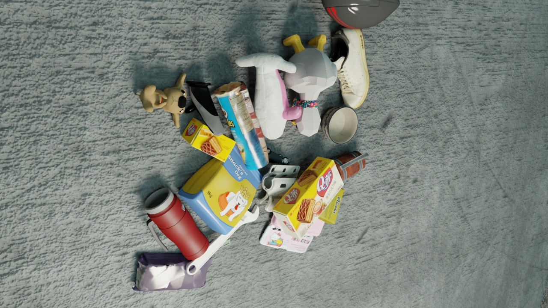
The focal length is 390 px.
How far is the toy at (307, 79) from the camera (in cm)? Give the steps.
Edges: (310, 39), (310, 136)
Real span across the view ~ 25.8 cm
Apparent span = 136 - 39 = 97 px
Distance = focal length * real span / apparent span = 390 * 25.8 / 97 = 103.7 cm
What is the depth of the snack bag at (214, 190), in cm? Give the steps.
Edges: (204, 222), (257, 171)
Real span across the view ~ 19.9 cm
Apparent span = sqrt((257 - 204)**2 + (222 - 171)**2) = 74 px
Distance = focal length * real span / apparent span = 390 * 19.9 / 74 = 104.9 cm
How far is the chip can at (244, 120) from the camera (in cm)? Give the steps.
Edges: (225, 84), (262, 168)
Real span across the view ~ 23.4 cm
Apparent span = sqrt((262 - 225)**2 + (168 - 84)**2) = 92 px
Distance = focal length * real span / apparent span = 390 * 23.4 / 92 = 99.2 cm
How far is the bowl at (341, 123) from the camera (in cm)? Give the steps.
Edges: (339, 106), (339, 144)
Real span across the view ~ 11.5 cm
Apparent span = 144 - 106 = 38 px
Distance = focal length * real span / apparent span = 390 * 11.5 / 38 = 118.0 cm
